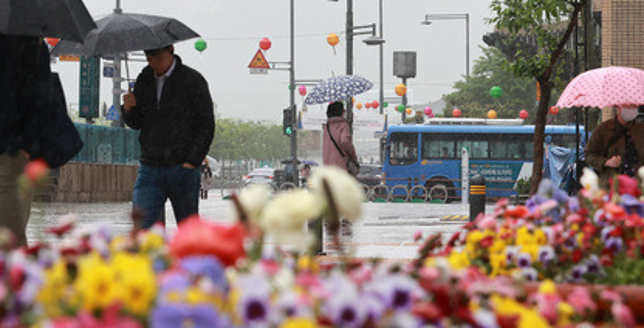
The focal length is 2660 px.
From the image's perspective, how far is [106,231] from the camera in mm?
5390

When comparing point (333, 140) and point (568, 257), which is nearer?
point (568, 257)

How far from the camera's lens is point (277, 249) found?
17.2 feet

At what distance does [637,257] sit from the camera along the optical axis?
8.16m

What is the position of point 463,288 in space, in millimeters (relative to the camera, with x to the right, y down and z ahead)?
(279, 246, 5247)

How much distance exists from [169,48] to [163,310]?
42.9 feet

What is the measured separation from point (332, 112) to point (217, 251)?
25484 mm

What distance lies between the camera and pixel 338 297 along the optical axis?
400cm

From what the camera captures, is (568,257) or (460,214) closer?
(568,257)

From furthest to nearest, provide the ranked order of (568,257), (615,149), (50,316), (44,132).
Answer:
(615,149) > (44,132) > (568,257) > (50,316)

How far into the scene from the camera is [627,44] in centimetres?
4847

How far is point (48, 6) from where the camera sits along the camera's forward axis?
41.9 feet

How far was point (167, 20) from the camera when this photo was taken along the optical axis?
18.4 meters

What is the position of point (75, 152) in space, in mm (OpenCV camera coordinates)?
(-1161, -55, 12497)

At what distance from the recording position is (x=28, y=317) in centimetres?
406

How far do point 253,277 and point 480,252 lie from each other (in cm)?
464

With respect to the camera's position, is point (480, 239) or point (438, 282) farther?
point (480, 239)

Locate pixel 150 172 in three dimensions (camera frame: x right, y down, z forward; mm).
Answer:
(-1007, 50, 15648)

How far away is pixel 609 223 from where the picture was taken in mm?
8353

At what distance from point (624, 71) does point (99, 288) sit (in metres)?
22.3

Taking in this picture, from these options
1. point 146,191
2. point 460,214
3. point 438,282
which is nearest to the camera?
point 438,282

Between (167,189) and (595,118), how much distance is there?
38.0m

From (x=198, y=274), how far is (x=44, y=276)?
0.44 meters
